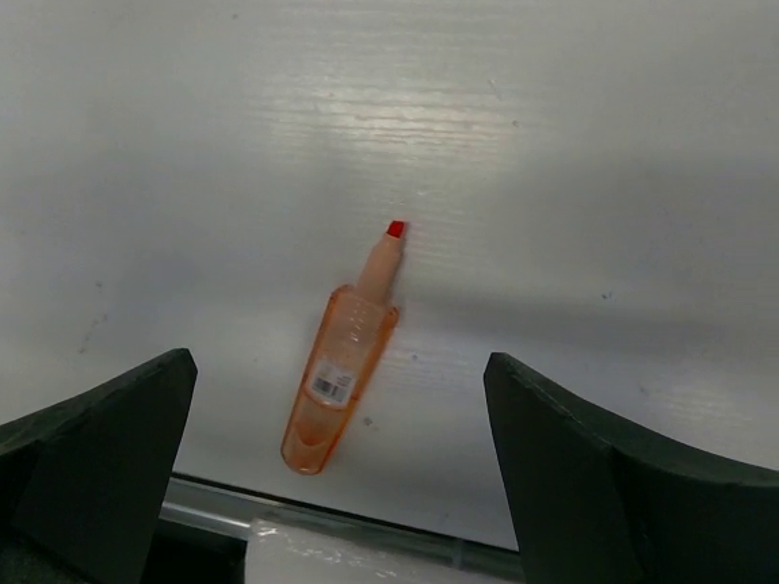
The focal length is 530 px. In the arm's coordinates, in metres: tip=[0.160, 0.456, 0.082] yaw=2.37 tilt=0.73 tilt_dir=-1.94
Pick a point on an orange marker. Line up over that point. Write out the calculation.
Orange marker: pixel (339, 377)
Where the gripper would land: (393, 318)
Gap right in the picture ≈ -0.019 m
Gap up in the picture ≈ -0.023 m
Picture right, in the arm's axes = (cos(yaw), sin(yaw)) = (cos(2.37), sin(2.37)) = (-0.717, 0.697)
Picture up, in the arm's axes = (-sin(yaw), cos(yaw)) = (-0.697, -0.717)
Move = gap right × picture right + gap up × picture up = -0.019 × (-0.717, 0.697) + (-0.023) × (-0.697, -0.717) = (0.030, 0.003) m
New position = tip + move = (0.160, 0.456) + (0.030, 0.003) = (0.190, 0.459) m
Distance to move = √(0.030² + 0.003²) = 0.030 m
Lined up before the move (within 0.02 m)? 0.030 ≥ 0.02, so no
